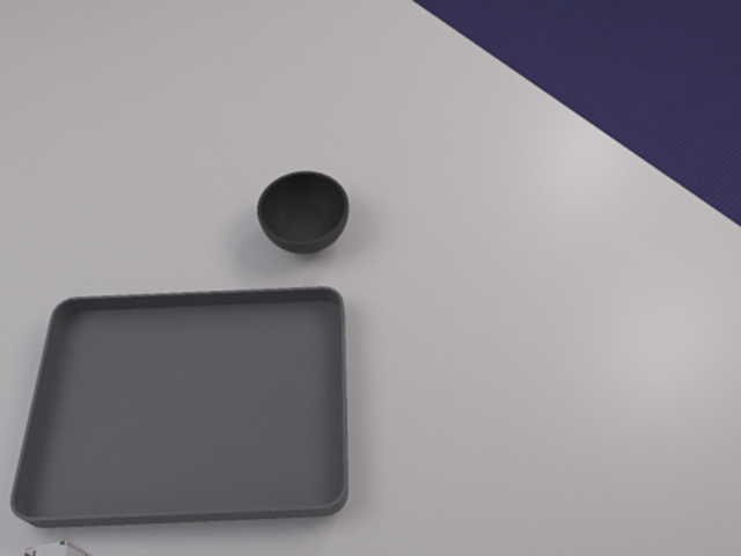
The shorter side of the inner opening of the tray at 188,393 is 20.8 cm.
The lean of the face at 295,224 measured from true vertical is 90 deg.
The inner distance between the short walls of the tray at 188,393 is 27.8 cm.
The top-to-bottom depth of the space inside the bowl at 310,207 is 4.0 cm.
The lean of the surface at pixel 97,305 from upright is 2 deg.
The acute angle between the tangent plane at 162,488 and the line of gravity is 90 deg.
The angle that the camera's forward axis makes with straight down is 32 deg.
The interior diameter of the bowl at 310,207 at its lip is 8.7 cm.
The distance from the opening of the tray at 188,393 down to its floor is 2.4 cm.
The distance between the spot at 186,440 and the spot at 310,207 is 27.9 cm.
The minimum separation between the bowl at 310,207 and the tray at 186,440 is 4.1 cm.
